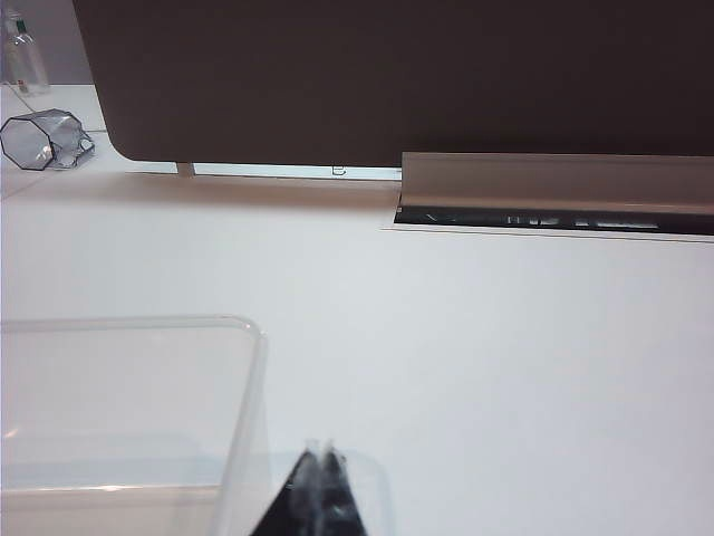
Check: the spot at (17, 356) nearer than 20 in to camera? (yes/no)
yes
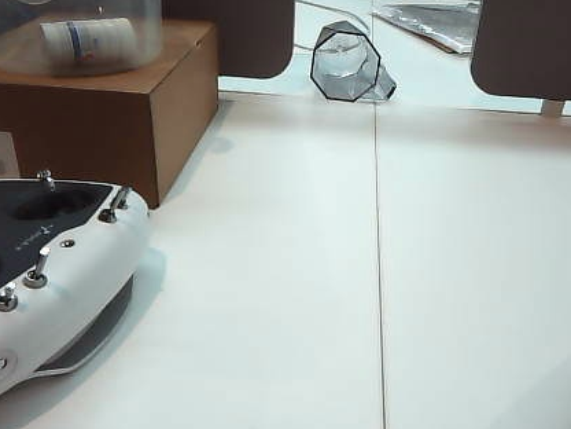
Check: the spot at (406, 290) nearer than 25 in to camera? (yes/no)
yes
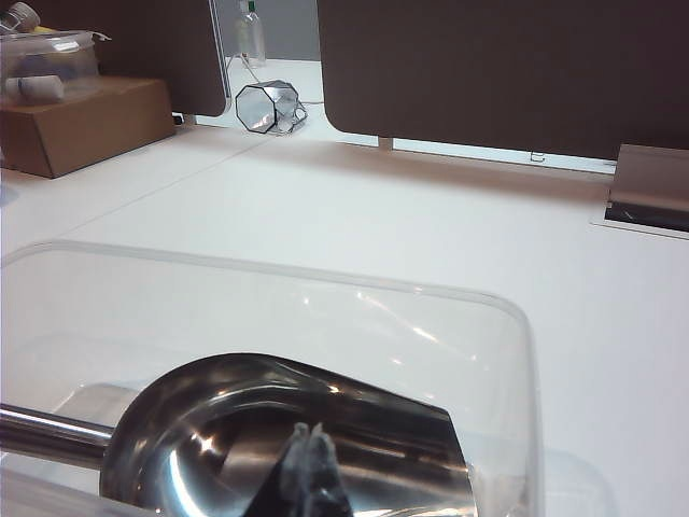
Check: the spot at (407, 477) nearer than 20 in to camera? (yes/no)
yes
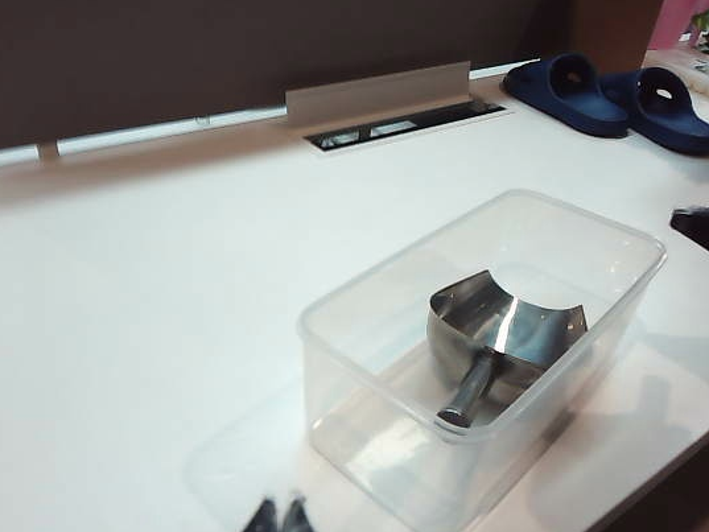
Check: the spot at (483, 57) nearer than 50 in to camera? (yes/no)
yes
